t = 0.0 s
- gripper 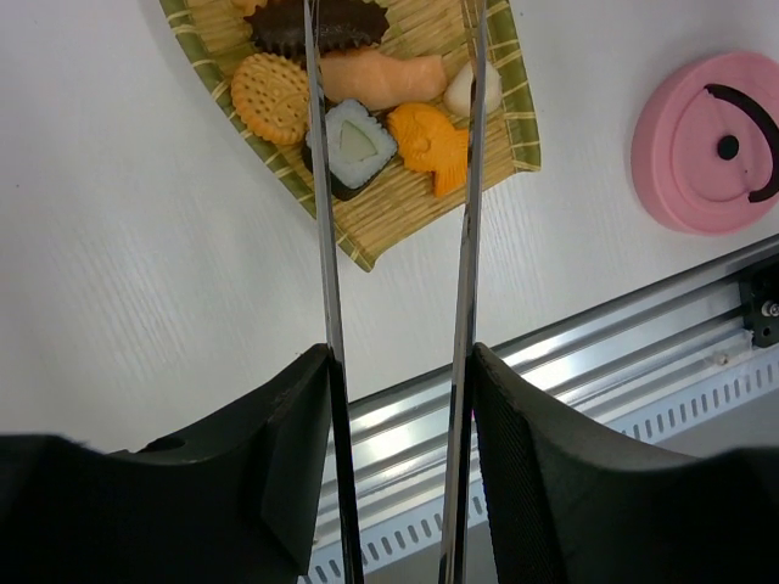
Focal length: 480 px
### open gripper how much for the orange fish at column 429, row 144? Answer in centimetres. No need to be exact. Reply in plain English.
Maybe 4 centimetres.

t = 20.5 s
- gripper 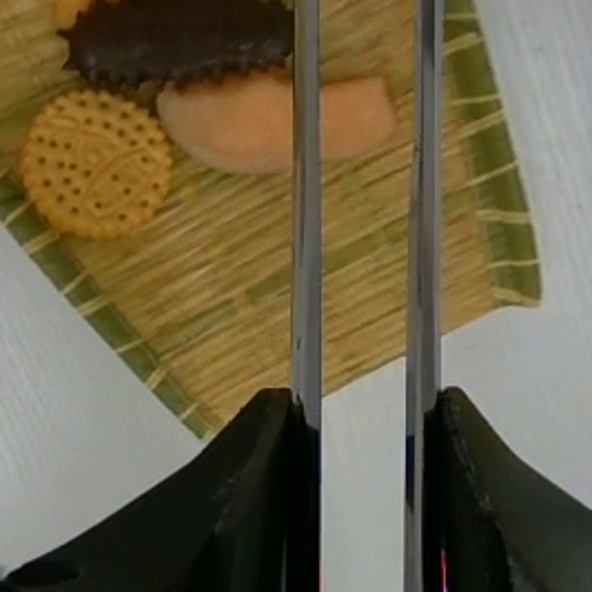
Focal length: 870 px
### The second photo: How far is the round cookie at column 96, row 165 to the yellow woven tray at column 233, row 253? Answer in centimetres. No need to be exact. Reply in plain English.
About 5 centimetres apart.

